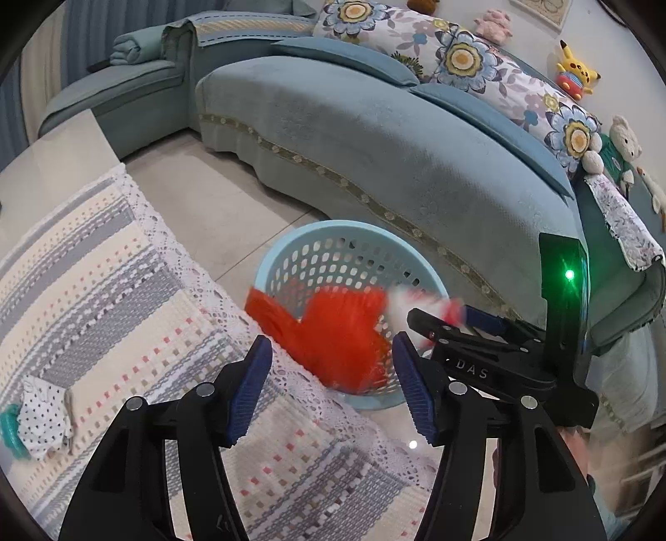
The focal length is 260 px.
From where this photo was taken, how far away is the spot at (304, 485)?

132 millimeters.

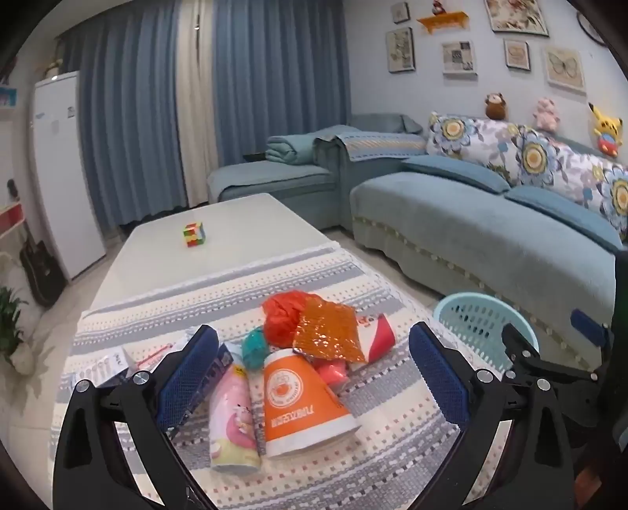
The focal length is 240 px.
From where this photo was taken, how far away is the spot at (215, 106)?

1761 millimeters.

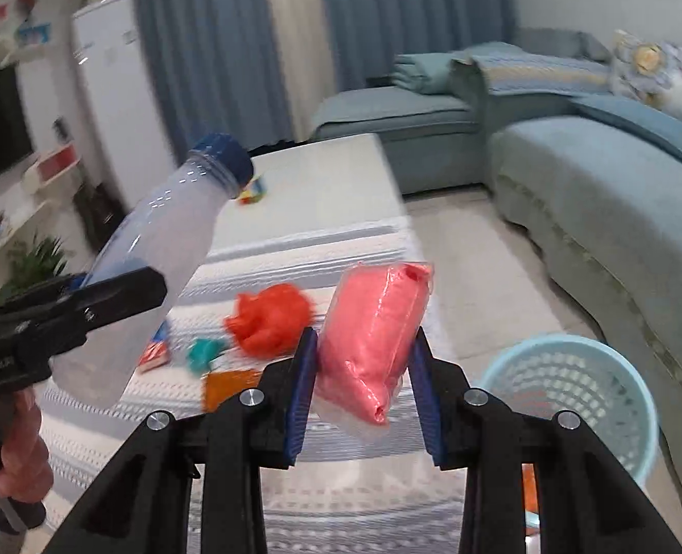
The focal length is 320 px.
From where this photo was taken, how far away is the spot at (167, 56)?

1670 millimeters.

